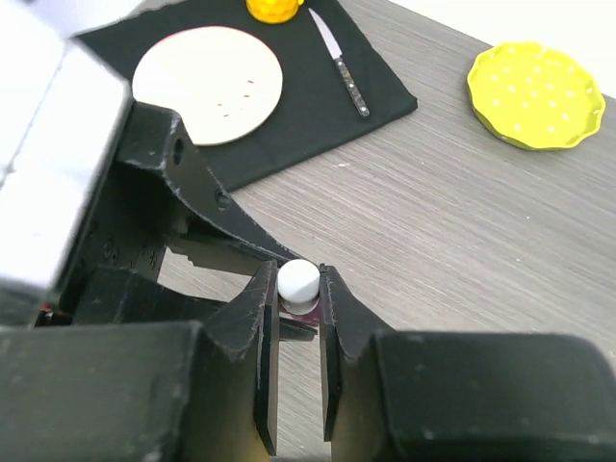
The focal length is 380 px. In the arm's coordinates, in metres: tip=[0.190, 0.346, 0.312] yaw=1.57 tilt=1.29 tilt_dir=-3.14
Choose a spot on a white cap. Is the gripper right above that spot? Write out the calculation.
White cap: pixel (298, 274)
Going straight down, the gripper lands at: (302, 276)
Gap right in the image ≈ -0.001 m
Gap up in the image ≈ -0.006 m
Image right, in the arm's axes = (cos(yaw), sin(yaw)) = (cos(1.57), sin(1.57)) = (0.001, 1.000)
Image up, in the arm's axes = (-sin(yaw), cos(yaw)) = (-1.000, 0.001)
Move = gap right · image right + gap up · image up = -0.001 · (0.001, 1.000) + (-0.006) · (-1.000, 0.001) = (0.006, -0.001) m
Target = tip + move = (0.190, 0.346) + (0.006, -0.001) = (0.196, 0.345) m
Length of the move = √(0.006² + (-0.001)²) = 0.006 m
Lined up (within 0.02 m)? 0.006 < 0.02, so yes
